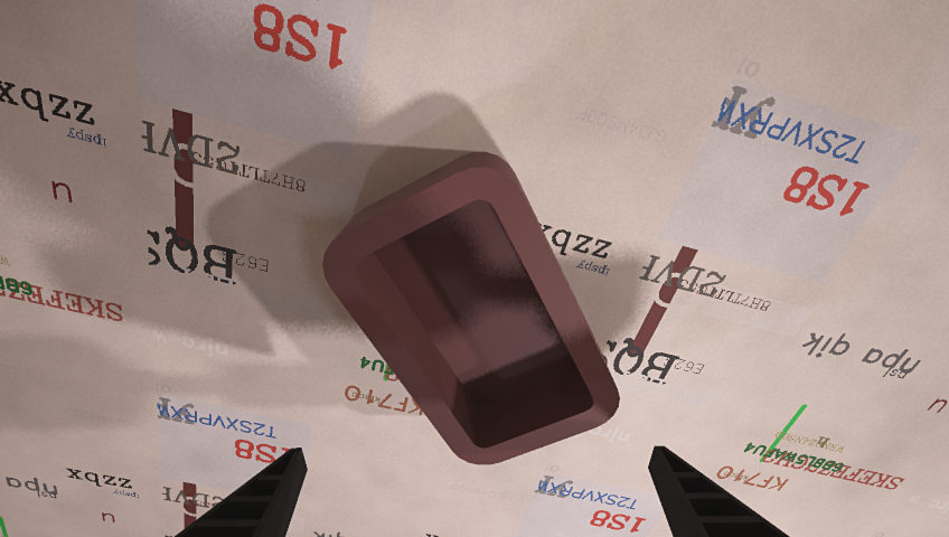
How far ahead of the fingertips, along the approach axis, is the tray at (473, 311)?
Roughly 3cm.
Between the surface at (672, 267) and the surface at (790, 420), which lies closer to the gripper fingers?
The surface at (672, 267).
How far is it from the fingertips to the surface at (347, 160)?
Roughly 10cm.
